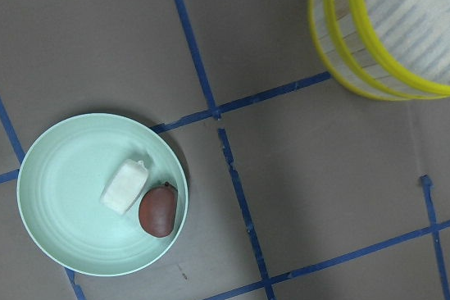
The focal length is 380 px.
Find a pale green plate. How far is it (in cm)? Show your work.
Location: (69, 165)
Edge pixels: (17, 195), (187, 195)
Size in pixels = 187 - 17 = 170 px
Real size ~ 20.0 cm
Distance = focal length * real size / size in pixels = 380 * 20.0 / 170 = 44.7 cm
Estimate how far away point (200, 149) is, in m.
0.475
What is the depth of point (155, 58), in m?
0.449
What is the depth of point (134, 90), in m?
0.455
